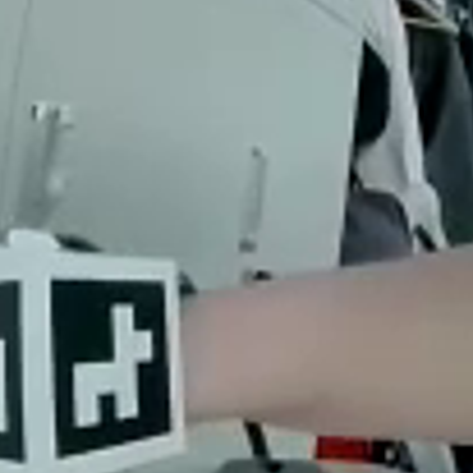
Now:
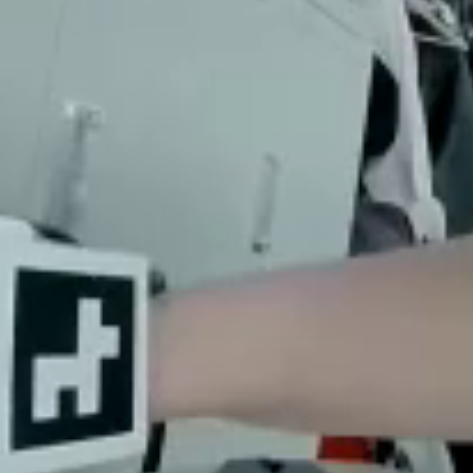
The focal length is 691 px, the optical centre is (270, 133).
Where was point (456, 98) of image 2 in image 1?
[448, 83]
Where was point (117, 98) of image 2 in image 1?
[90, 96]
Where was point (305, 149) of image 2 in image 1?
[293, 140]
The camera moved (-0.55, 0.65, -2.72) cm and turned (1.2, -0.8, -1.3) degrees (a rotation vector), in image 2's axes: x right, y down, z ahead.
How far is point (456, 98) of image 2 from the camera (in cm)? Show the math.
In image 1: (448, 83)
Lens distortion: small
With the camera's turn undone = (448, 83) rotated by (-1.2, 0.8, 1.3) degrees = (459, 102)
Disparity in y = 102 - 98 = 4 px, too small to triangulate
Estimated depth ≈ 174.1 cm
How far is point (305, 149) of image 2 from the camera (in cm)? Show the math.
In image 1: (293, 140)
Lens distortion: small
With the camera's turn undone = (293, 140) rotated by (-1.2, 0.8, 1.3) degrees = (302, 155)
Disparity in y = 155 - 149 = 6 px, too small to triangulate
Estimated depth ≈ 78.1 cm
